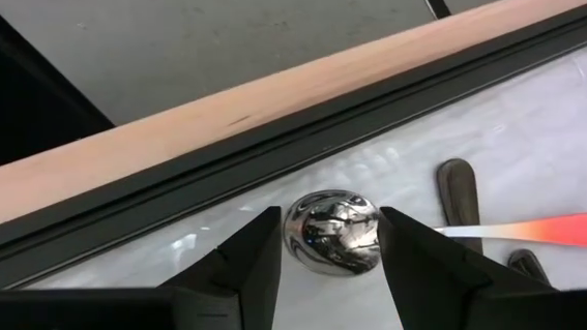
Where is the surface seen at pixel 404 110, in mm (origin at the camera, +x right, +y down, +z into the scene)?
(51, -25, 153)

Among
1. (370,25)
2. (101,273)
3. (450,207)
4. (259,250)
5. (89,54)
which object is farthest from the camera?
(370,25)

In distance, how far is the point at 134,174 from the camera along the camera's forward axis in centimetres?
12.2

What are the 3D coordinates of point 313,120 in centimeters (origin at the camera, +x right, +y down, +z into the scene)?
(0.8, -1.8, 13.9)

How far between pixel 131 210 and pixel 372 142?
104 millimetres

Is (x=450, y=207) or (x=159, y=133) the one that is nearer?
(x=159, y=133)

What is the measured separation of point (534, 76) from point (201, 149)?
18.0 centimetres

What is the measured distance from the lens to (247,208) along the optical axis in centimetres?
13.8

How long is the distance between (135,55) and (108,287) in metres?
1.085

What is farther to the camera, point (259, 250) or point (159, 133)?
point (159, 133)

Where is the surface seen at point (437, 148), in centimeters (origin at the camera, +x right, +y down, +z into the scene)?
(6.9, -0.8, 15.9)

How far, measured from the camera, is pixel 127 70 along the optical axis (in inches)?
40.59

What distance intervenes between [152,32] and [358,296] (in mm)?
1147

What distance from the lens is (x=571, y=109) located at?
0.179 m

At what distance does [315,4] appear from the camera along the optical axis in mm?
1179

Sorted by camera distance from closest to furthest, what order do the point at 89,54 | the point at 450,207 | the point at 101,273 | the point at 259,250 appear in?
the point at 259,250 → the point at 101,273 → the point at 450,207 → the point at 89,54

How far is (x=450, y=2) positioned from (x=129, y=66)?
1.142 m

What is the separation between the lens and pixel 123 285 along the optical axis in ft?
0.408

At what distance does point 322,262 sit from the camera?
136 mm

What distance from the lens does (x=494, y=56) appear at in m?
0.166

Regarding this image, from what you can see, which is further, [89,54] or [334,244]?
[89,54]

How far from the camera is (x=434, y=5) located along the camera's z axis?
123.8 centimetres

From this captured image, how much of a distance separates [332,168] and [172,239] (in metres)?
0.072
